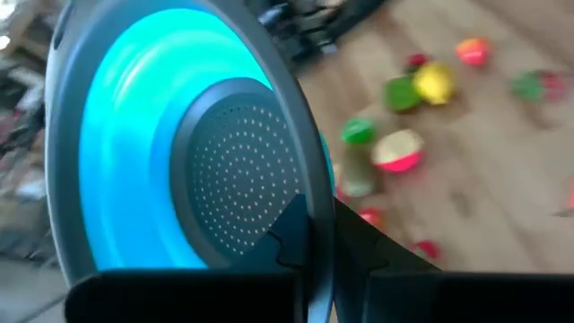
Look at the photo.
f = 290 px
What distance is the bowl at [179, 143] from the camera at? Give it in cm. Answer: 19.5
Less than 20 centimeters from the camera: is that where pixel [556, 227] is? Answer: no
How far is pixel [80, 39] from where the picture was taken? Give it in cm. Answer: 15.3
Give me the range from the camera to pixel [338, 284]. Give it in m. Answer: 0.078
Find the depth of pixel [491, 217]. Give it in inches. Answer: 11.7
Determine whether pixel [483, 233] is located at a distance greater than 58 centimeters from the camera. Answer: no
